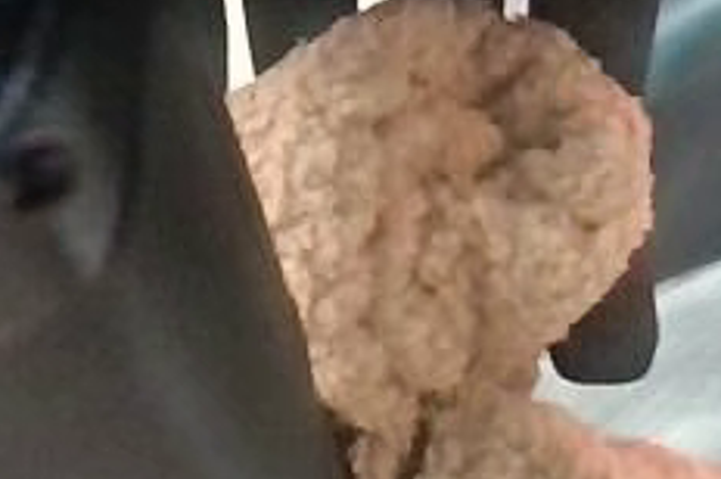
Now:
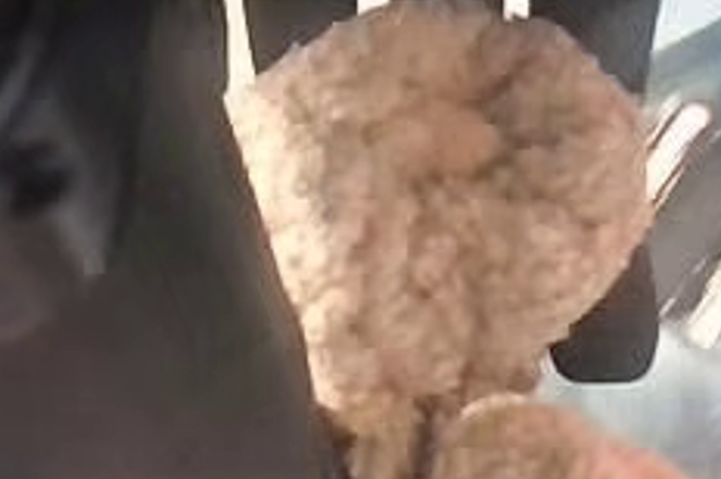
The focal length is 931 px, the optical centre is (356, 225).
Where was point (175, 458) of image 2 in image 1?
on the gripper
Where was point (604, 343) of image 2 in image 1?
on the gripper
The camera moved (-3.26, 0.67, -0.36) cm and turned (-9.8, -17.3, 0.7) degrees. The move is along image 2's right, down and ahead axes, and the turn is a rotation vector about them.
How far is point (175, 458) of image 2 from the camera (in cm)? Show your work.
Same point in image 1: it moves with the camera, so can't triangulate
Depth ≈ 6.9 cm
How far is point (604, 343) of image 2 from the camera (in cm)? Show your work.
Same point in image 1: it moves with the camera, so can't triangulate
Depth ≈ 11.8 cm
